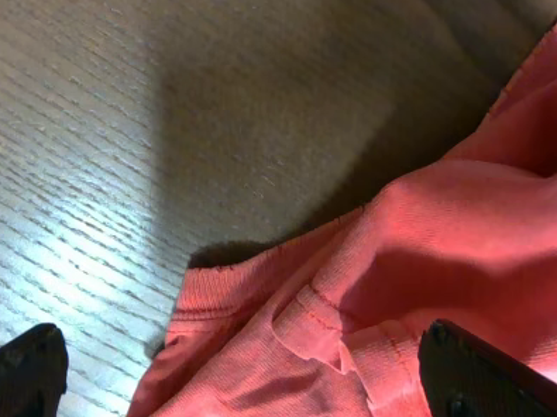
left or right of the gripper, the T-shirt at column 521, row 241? right
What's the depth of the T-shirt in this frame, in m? 0.140
